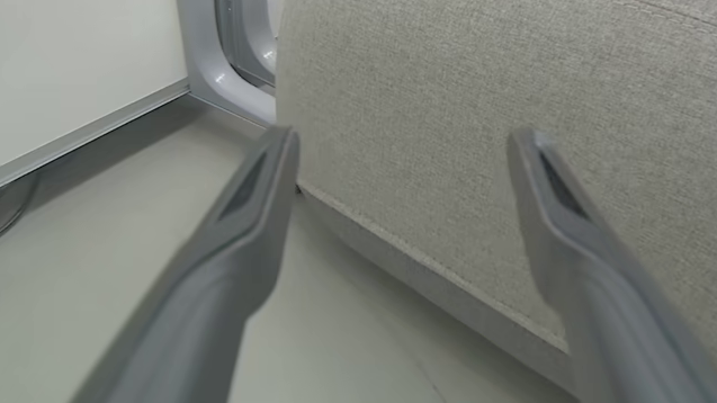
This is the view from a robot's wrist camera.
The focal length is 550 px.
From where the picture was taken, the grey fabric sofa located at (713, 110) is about 228 millimetres away.
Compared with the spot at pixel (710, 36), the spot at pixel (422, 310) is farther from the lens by 299 millimetres.
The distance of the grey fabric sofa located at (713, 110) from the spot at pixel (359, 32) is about 207 millimetres.
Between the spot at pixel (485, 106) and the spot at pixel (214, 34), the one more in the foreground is the spot at pixel (485, 106).
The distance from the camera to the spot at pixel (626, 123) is 253 millimetres.
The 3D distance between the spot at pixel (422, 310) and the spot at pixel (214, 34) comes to 387 millimetres.
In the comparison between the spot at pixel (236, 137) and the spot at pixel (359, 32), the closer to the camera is the spot at pixel (359, 32).
